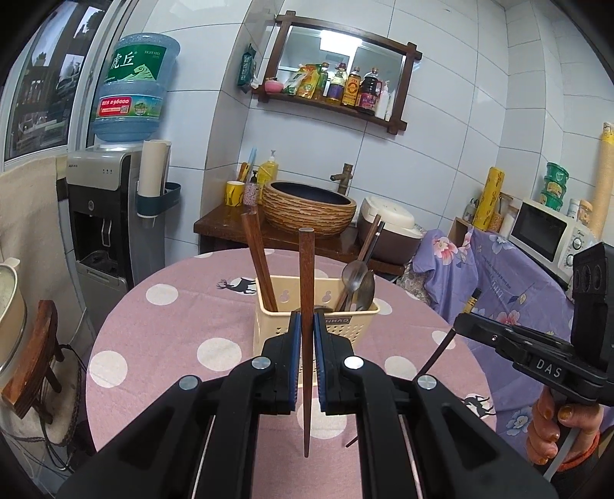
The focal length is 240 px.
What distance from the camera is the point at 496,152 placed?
1.015 metres

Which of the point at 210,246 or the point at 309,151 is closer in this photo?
the point at 210,246

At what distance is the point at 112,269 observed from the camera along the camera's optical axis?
626 millimetres

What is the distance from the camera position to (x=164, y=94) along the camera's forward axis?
0.551m

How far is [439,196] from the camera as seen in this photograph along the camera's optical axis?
3.848ft

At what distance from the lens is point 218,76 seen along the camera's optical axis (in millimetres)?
596

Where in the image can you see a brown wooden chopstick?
(306, 307)

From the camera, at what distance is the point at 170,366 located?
278 mm

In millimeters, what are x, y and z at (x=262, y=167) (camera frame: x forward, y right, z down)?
(1053, -216, -428)

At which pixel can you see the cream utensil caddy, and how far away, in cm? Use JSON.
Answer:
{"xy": [270, 325], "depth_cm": 23.2}

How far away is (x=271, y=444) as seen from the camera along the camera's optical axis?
0.219m

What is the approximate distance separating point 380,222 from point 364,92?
2.934 ft

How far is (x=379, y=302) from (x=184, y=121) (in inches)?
34.51

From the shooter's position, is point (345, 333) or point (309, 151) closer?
point (345, 333)

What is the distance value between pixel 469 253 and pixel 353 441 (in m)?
1.119

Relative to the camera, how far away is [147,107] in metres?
0.494

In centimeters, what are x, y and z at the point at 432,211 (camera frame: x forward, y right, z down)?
(121.5, 72.8, -26.7)

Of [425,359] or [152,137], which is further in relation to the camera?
[152,137]

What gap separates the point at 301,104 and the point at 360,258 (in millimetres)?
1012
